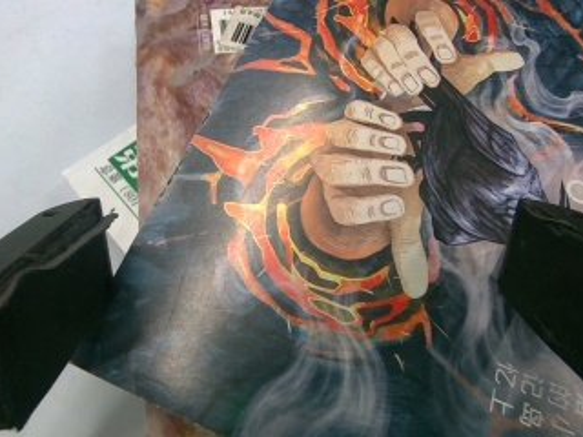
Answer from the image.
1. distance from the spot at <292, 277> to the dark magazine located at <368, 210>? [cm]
2.4 centimetres.
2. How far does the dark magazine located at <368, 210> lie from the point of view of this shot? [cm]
9.1 centimetres.
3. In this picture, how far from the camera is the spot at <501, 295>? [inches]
3.4 inches.
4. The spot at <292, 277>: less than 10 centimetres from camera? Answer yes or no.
Yes.
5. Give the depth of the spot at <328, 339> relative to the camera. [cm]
8.1 centimetres.
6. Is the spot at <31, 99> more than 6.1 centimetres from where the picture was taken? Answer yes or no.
Yes.
